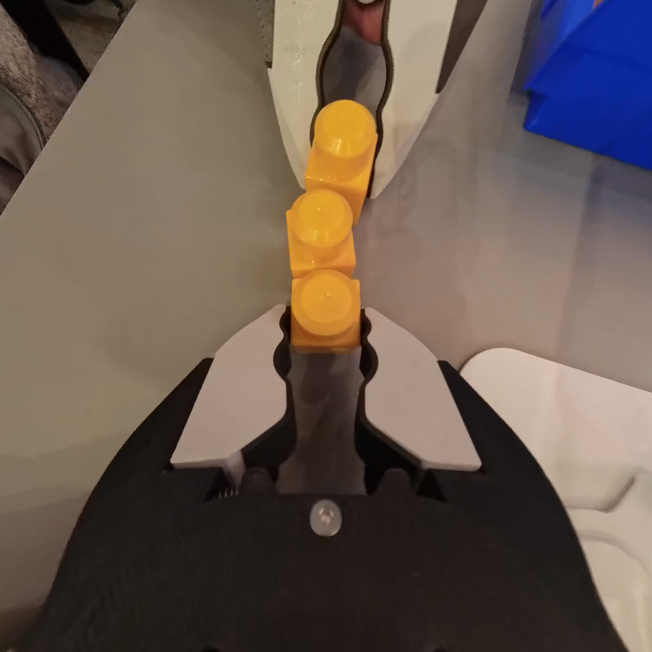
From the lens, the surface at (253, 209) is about 17.6 cm away.
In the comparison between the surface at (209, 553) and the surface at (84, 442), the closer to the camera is the surface at (209, 553).
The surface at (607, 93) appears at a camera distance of 15.6 cm.
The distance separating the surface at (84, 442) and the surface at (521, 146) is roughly 32.9 cm.
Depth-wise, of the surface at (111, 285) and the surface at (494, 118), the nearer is the surface at (111, 285).
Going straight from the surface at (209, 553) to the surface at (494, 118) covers 27.7 cm.
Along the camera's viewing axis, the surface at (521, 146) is 19.2 cm out.
